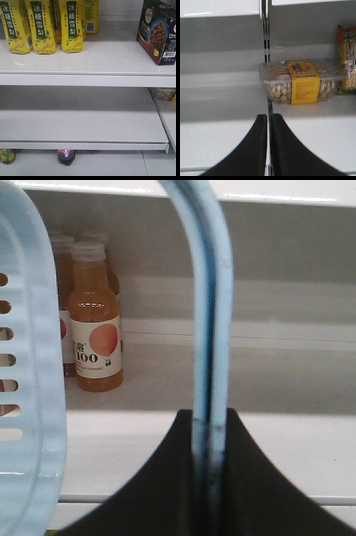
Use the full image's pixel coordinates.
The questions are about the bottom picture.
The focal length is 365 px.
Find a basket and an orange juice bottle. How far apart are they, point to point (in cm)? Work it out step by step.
Basket: at (24, 373), depth: about 24.8 cm
Orange juice bottle: at (95, 322), depth: about 49.2 cm
Difference in the image plane: about 5.7 cm
Depth difference = 49.2 - 24.8 = 24.4 cm
Distance = sqrt(difference in the image plane^2 + depth difference^2) = sqrt(5.7^2 + 24.4^2) = 25.1 cm
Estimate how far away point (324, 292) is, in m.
0.628
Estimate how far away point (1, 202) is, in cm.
20.2
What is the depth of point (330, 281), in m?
0.619
